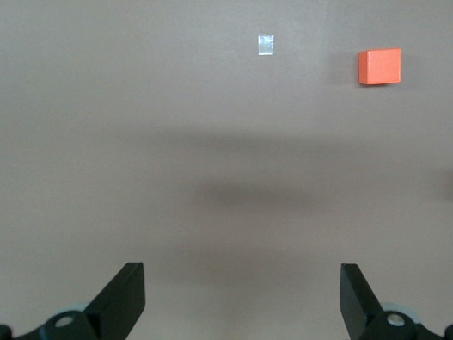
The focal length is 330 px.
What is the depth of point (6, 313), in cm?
62.5
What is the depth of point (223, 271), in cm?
60.6
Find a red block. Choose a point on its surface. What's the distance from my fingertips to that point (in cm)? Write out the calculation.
Where the fingertips would meet: pixel (243, 271), depth ≈ 16.4 cm
Red block: pixel (378, 64), depth ≈ 47.9 cm
Ahead = object depth − fingertip depth = 47.9 − 16.4 = 31.5 cm
Right of the fingertips ≈ 17.6 cm
Down from the fingertips ≈ -17.9 cm
Straight-line distance = √(ahead² + right² + down²) = √(31.5² + 17.6² + (-17.9)²) = 40.3 cm
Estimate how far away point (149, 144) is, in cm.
55.4
